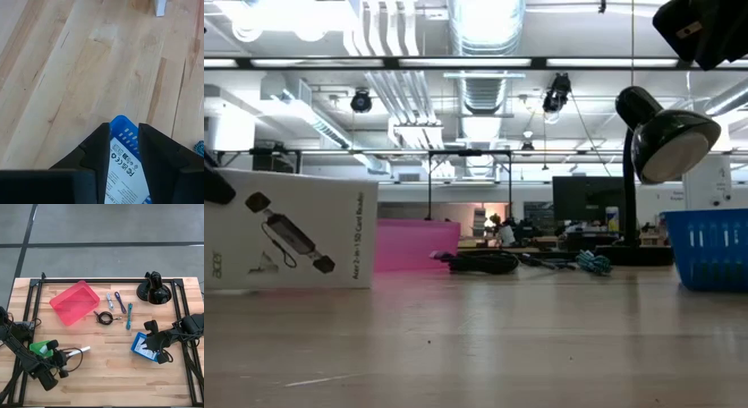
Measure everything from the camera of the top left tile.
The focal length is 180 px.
1. Is the separation between the white printed label @ [124, 164] and the tool tip below 7 centimetres? Answer yes or no.
No.
